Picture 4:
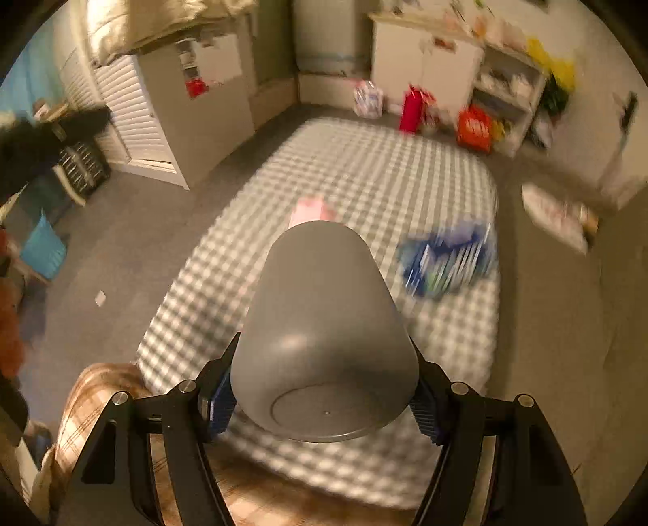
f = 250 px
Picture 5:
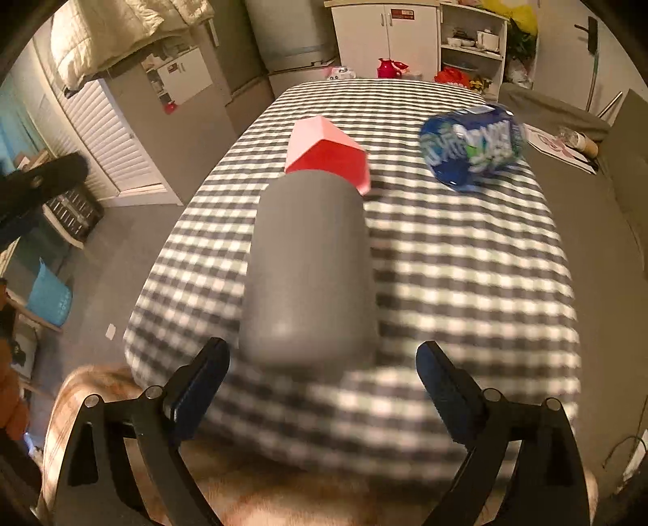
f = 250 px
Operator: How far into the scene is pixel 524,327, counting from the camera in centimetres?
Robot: 12.8
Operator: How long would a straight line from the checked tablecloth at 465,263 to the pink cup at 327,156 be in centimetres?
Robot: 12.7
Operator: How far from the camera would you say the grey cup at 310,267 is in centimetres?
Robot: 10.7
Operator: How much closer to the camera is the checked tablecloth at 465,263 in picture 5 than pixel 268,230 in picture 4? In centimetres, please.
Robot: 16.6
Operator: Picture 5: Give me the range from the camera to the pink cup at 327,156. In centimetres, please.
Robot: 16.6
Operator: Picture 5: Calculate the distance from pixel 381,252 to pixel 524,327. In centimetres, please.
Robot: 12.1
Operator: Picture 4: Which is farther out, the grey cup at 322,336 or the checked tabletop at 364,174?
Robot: checked tabletop
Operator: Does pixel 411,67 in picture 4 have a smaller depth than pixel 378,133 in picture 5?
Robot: no
